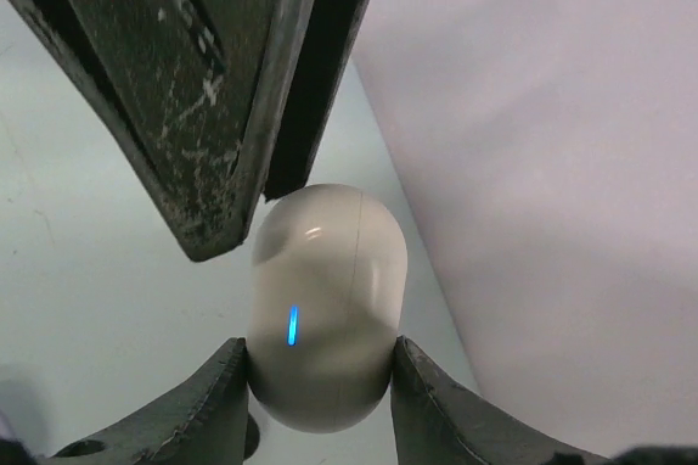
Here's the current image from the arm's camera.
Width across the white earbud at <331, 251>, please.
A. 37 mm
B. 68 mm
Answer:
A
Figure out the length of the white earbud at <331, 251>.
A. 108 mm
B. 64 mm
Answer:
B
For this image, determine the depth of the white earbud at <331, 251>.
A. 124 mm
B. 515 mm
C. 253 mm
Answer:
A
